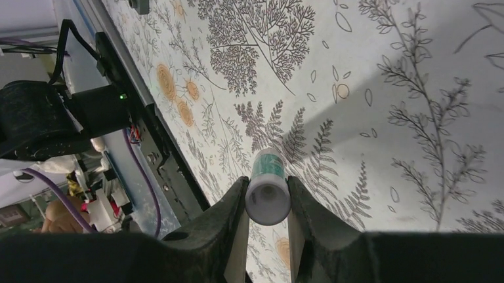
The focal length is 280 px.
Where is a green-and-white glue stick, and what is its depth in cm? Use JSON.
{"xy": [266, 198], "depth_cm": 12.0}
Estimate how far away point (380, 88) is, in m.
0.128
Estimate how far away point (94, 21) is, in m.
0.400
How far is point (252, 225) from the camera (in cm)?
27.5
